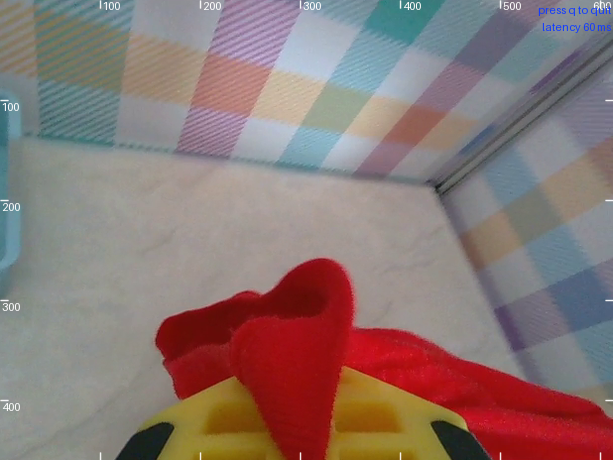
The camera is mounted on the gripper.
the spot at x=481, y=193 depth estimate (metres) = 0.842
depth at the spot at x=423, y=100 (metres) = 0.649
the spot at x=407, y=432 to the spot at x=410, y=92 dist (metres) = 0.634
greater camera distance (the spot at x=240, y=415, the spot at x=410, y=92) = spot at x=410, y=92
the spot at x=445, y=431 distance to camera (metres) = 0.060
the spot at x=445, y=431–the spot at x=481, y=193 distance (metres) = 0.865
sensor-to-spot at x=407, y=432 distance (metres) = 0.060
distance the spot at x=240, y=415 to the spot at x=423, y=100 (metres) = 0.661
